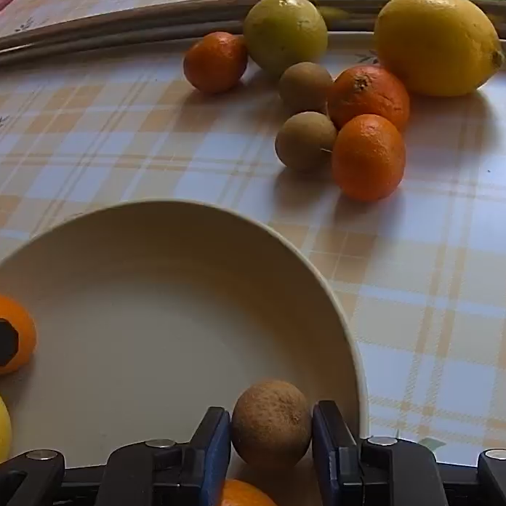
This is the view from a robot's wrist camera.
Input: Order the small brown fruit seen at (x=270, y=414) and the orange seen at (x=367, y=149) by distance to the camera: which is closest?
Output: the small brown fruit
Input: How broad is the orange seen at (x=367, y=149)? [centimetres] No need to be exact.
Output: roughly 3 cm
Input: What's the spatial distance between the orange seen at (x=367, y=149) and the small brown fruit seen at (x=270, y=414)? [centimetres] No need to be exact.
Output: roughly 12 cm
